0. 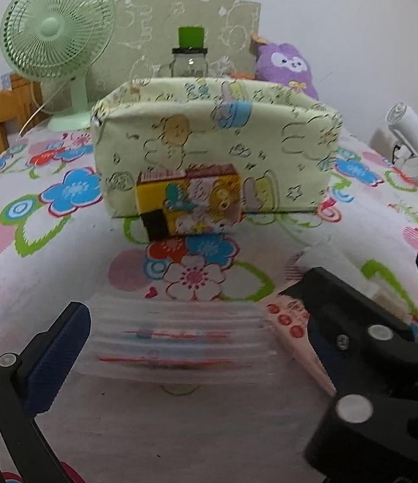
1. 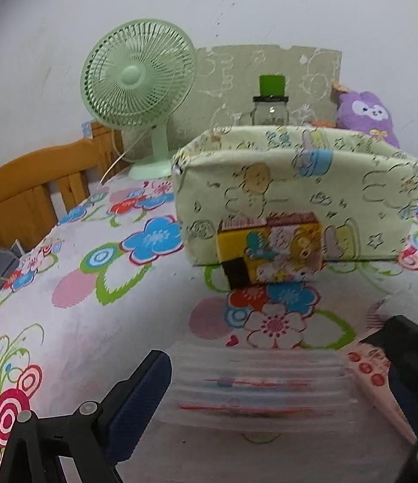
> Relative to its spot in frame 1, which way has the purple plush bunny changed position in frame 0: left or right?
left
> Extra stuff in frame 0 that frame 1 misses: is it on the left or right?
right
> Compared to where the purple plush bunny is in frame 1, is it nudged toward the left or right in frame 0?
left
